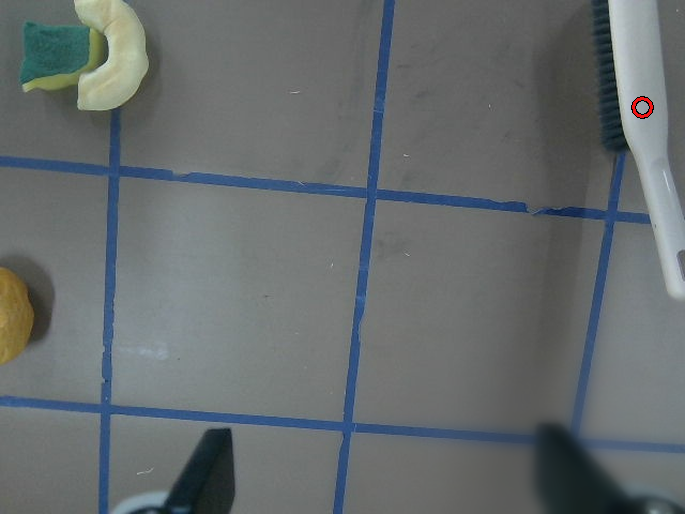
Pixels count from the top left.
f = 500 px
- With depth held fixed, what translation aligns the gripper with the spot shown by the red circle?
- Move 238 mm right and 158 mm up to align with the spot shown by the red circle.
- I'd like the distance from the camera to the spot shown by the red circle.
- 419 mm or so.
